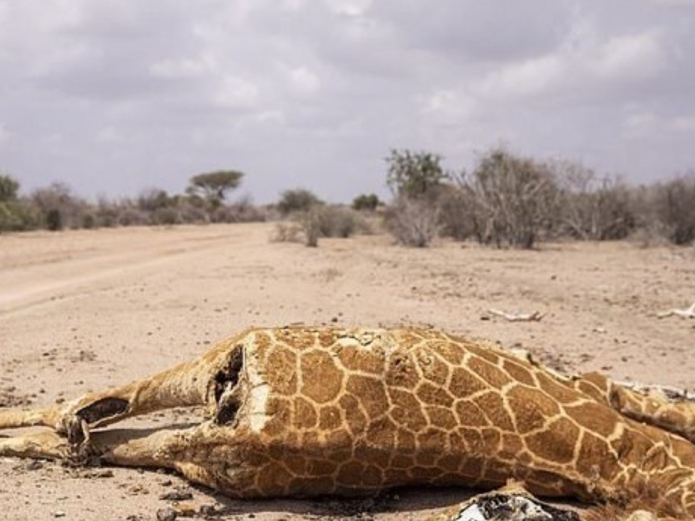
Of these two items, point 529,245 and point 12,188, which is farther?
point 12,188

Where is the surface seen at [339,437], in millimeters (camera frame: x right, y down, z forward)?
(-42, 869, 4133)

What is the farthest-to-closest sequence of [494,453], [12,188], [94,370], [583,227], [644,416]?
[12,188] → [583,227] → [94,370] → [644,416] → [494,453]

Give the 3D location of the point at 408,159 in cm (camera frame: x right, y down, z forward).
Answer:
(219, -366, 3112)

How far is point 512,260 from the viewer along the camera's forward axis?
59.1ft

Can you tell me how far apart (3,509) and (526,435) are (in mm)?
2719

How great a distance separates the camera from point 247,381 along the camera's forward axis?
170 inches

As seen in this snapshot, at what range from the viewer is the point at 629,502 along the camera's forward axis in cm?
419

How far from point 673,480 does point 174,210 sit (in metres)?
41.5

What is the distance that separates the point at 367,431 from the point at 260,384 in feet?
1.93

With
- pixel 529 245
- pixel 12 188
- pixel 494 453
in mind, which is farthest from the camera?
pixel 12 188

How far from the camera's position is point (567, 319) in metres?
10.2

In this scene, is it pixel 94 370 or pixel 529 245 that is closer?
pixel 94 370

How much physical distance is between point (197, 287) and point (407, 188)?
19022mm

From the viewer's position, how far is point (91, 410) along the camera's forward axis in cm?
490

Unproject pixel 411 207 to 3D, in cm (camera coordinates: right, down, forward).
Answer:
(178, -147, 2394)

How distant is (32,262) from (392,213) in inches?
515

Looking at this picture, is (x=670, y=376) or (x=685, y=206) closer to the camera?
(x=670, y=376)

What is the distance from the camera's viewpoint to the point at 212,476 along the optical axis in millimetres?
4465

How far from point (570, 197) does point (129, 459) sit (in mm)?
23487

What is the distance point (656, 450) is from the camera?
14.3 ft

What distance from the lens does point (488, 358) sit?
14.9ft

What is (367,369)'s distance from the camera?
435 centimetres
